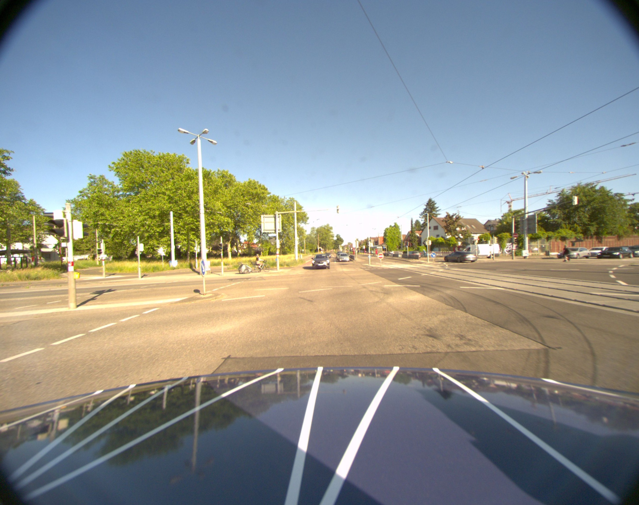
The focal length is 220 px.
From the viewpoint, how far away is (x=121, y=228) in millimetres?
33399

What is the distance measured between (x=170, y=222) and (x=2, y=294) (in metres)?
20.1

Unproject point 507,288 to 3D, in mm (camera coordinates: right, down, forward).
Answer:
(7772, 1404, 9337)

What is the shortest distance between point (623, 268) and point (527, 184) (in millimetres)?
22346

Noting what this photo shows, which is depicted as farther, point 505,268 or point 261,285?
point 505,268

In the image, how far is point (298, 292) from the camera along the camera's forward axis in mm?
9644

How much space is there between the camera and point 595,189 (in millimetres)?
47639

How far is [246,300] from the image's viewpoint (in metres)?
8.33

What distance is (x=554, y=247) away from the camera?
139ft

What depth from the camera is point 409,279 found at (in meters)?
13.4

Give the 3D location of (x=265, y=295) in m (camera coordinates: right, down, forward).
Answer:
(-2.31, 1.66, 9.32)

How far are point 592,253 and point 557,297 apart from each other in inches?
1562

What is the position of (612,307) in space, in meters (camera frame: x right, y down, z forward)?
(7.85, 1.42, 6.04)

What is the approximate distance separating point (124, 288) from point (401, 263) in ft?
87.4

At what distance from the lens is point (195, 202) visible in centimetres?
2893

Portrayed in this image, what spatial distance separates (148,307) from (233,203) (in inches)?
1357

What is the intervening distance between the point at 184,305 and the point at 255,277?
1016 centimetres

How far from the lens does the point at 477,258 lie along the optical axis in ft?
82.5

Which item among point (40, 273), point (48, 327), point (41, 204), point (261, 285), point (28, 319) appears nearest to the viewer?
point (48, 327)

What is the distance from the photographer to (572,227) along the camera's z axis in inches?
1808

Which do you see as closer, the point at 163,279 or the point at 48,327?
the point at 48,327

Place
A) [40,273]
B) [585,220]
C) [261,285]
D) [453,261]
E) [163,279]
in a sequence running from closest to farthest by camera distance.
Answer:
[261,285]
[163,279]
[40,273]
[453,261]
[585,220]

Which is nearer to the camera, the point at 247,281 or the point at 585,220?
the point at 247,281
